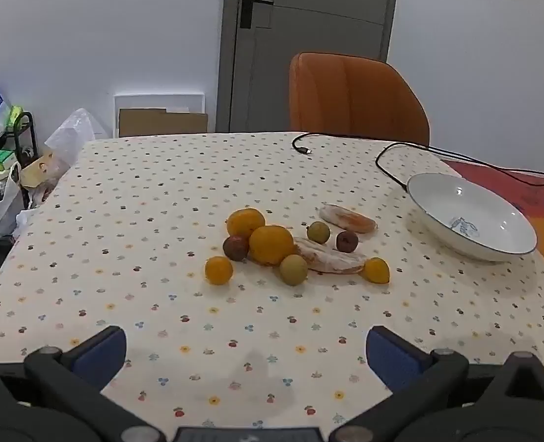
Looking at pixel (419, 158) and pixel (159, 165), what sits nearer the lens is pixel (159, 165).
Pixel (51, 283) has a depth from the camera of 283 mm.
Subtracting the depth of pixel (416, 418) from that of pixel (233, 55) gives 1551 mm.
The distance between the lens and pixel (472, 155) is 1210 mm.
